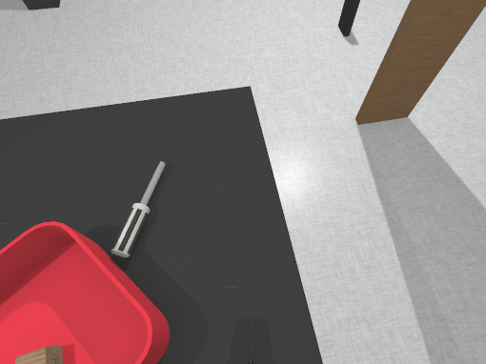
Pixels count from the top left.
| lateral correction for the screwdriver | left: 6.5 inches |
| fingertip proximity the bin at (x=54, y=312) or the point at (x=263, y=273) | the point at (x=263, y=273) |
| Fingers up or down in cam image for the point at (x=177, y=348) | down |
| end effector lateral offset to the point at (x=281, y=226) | right: 1.6 inches |
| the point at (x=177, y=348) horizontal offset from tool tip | left: 3.8 inches |
